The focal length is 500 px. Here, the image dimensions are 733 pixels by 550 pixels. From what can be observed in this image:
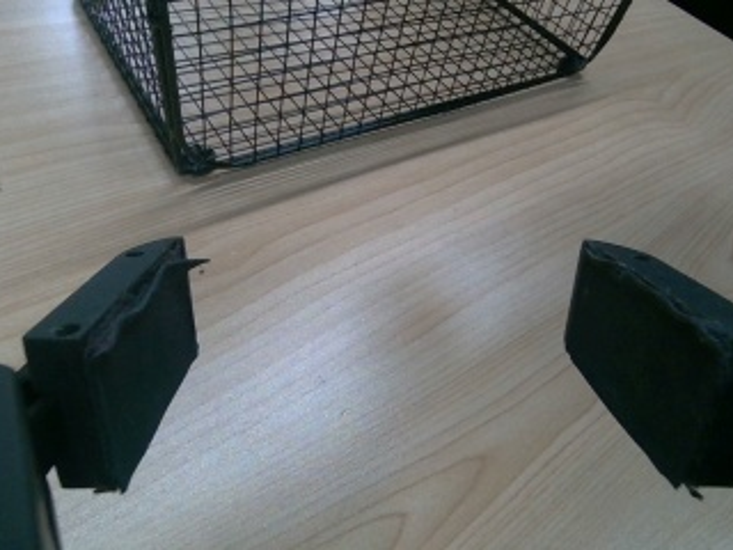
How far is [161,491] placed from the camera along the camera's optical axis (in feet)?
0.538

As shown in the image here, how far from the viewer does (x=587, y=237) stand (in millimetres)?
281

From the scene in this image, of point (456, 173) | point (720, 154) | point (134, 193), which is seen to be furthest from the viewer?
point (720, 154)

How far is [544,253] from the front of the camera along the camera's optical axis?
0.266 metres

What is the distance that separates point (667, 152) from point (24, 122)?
0.397m

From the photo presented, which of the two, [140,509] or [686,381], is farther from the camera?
[140,509]

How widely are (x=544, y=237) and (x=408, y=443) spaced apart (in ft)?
0.471

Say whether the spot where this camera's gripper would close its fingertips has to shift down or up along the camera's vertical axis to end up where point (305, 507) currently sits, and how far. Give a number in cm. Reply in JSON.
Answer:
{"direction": "down", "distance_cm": 8.5}

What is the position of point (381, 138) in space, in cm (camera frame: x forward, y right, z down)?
(29.6, 0.9, -8.1)

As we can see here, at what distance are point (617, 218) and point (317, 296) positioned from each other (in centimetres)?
18.9

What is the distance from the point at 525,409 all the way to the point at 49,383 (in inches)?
7.28

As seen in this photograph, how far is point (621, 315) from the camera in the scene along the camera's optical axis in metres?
0.089

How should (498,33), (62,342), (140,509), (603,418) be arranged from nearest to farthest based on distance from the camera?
(62,342) → (140,509) → (603,418) → (498,33)

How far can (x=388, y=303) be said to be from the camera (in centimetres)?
22.7

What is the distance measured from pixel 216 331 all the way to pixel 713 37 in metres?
0.541

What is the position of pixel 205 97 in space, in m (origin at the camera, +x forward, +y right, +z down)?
(0.282, -0.093, -0.102)

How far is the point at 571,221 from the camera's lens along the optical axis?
0.286m

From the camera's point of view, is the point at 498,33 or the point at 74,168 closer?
the point at 74,168

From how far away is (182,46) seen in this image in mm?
300

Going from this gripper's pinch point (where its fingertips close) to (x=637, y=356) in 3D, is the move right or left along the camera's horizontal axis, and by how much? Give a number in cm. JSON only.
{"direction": "right", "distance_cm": 4.5}

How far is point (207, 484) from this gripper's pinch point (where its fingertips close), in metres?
0.112

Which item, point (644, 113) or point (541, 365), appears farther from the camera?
point (644, 113)

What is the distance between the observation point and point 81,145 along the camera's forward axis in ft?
0.806

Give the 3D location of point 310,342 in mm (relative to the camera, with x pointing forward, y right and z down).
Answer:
(208, -24, 28)

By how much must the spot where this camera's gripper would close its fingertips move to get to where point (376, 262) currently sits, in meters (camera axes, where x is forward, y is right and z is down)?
(0.132, 0.004, -0.001)

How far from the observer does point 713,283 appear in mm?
279

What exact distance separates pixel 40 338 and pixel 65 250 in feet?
0.550
